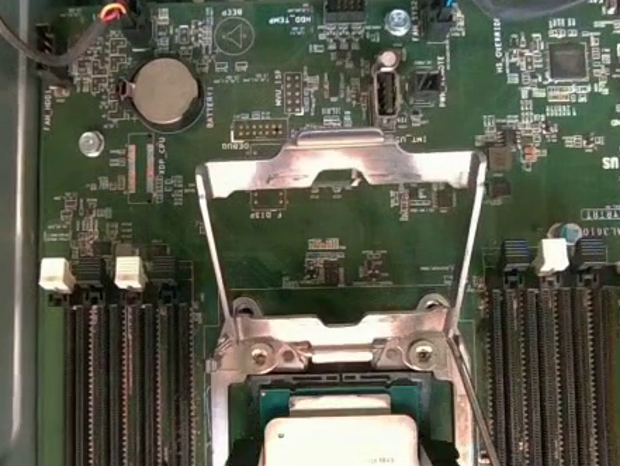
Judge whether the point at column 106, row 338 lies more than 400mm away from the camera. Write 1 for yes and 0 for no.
0
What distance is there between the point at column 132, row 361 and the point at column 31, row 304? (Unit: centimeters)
About 3cm.
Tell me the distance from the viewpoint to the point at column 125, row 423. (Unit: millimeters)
It's about 161mm away.
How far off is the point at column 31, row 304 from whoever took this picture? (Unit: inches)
Close to 6in.
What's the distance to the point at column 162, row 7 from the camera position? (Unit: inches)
The point at column 162, row 7 sits about 7in away.
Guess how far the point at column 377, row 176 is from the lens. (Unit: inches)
6in or so.
